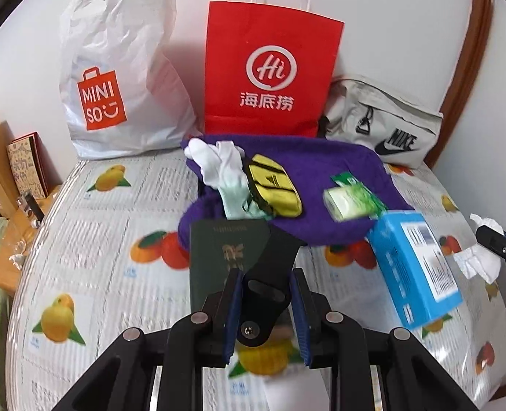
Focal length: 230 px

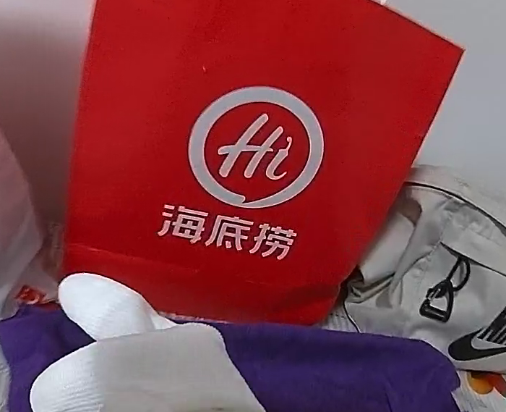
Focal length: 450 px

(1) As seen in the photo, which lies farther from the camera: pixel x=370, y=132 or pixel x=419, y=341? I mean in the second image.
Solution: Pixel x=419, y=341 is farther.
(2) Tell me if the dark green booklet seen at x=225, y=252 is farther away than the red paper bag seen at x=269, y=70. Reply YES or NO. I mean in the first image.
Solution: NO
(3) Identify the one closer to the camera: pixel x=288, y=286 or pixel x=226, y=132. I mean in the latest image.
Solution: The nearer one is pixel x=226, y=132.
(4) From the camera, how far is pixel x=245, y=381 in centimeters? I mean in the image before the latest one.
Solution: The depth is 16.5 cm.
